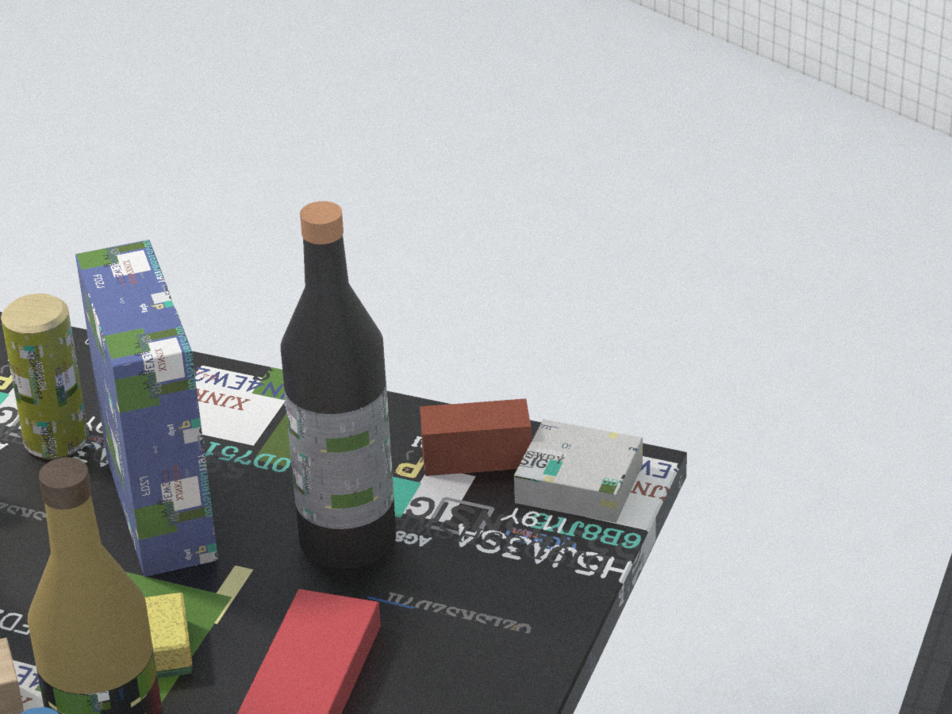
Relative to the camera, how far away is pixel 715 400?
353.3cm

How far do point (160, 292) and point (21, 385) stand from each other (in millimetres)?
191

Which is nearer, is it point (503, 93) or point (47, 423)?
point (47, 423)

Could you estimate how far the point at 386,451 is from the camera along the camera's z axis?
183.9 centimetres

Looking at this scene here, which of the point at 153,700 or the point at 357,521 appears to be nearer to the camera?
the point at 153,700

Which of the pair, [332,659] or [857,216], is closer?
[332,659]

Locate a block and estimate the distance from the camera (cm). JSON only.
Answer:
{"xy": [474, 436], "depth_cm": 194.3}

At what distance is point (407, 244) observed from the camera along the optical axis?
388.4cm

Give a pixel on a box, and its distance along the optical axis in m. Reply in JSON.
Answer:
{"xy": [147, 406], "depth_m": 1.784}

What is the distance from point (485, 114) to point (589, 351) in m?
0.713

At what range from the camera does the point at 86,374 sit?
2089 millimetres

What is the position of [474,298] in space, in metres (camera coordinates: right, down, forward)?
(-0.002, -0.090, 3.758)

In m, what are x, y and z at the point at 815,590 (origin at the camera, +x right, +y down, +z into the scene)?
(0.444, 0.306, 3.197)

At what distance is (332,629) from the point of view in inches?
70.22

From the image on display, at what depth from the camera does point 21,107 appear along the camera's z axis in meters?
4.271

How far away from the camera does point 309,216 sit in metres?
1.724

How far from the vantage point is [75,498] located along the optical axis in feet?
4.908

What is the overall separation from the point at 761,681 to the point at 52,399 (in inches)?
53.59

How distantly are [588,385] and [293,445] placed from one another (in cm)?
176.6
